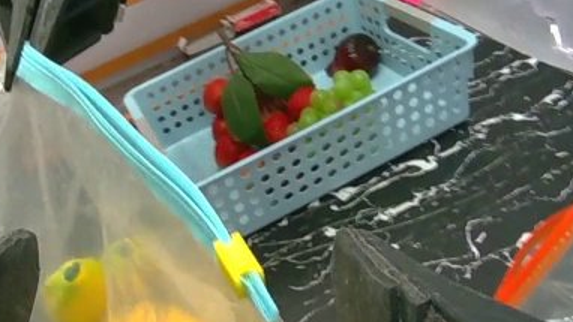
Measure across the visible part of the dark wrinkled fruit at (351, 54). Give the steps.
Physical size ≈ 4.7 cm
Edge pixels: (335, 54), (378, 54)
Size in pixels = 378 - 335 = 43 px
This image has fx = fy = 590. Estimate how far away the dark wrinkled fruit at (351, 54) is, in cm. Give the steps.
Depth = focal length × physical size / size in pixels = 590 × 4.7 / 43 = 64.5 cm
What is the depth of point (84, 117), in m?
0.21
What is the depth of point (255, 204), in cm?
51.1
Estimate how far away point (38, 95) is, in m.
0.24
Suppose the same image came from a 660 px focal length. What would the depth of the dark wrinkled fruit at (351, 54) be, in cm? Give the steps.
Depth = focal length × physical size / size in pixels = 660 × 4.7 / 43 = 72.1 cm
